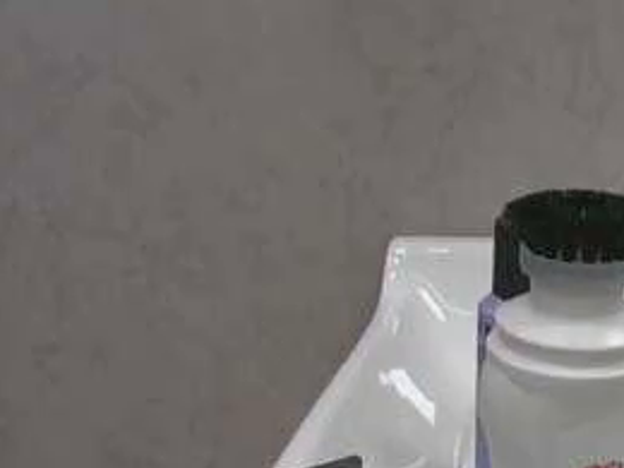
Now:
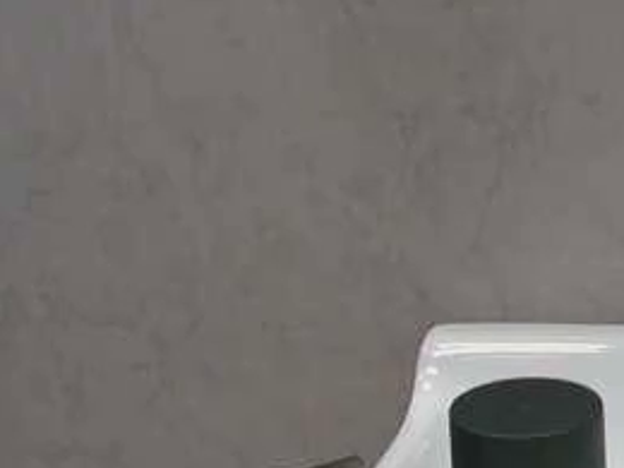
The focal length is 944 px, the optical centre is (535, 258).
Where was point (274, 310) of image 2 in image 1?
[256, 225]
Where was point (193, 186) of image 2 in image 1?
[192, 119]
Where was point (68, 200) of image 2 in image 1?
[75, 126]
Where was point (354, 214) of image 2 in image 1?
[330, 147]
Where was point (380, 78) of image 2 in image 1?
[360, 39]
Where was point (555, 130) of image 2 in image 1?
[497, 88]
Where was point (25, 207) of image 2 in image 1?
[33, 131]
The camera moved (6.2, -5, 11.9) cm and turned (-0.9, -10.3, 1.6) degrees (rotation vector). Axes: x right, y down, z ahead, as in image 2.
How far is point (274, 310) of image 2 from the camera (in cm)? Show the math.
Match in image 1: (256, 225)
Lens distortion: small
With the camera's turn undone = (256, 225) rotated by (0.9, 10.3, -1.6) degrees = (432, 217)
Parallax in x = 432 - 274 = 158 px
Pixels from centre = 432 - 535 = -103 px
Depth = (focal length * move right - pixels from centre * move ahead) / parallax = (944 * 6.2 - (-103) * 11.9) / 158 = (5852.8 - (-1225.7)) / 158 = 7078.5 / 158 = 44.8 cm
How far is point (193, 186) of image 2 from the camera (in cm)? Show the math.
Match in image 1: (192, 119)
Lens distortion: small
With the camera's turn undone = (192, 119) rotated by (0.9, 10.3, -1.6) degrees = (370, 118)
Parallax in x = 370 - 193 = 177 px
Pixels from centre = 370 - 535 = -165 px
Depth = (focal length * move right - pixels from centre * move ahead) / parallax = (944 * 6.2 - (-165) * 11.9) / 177 = (5852.8 - (-1963.5)) / 177 = 7816.3 / 177 = 44.2 cm
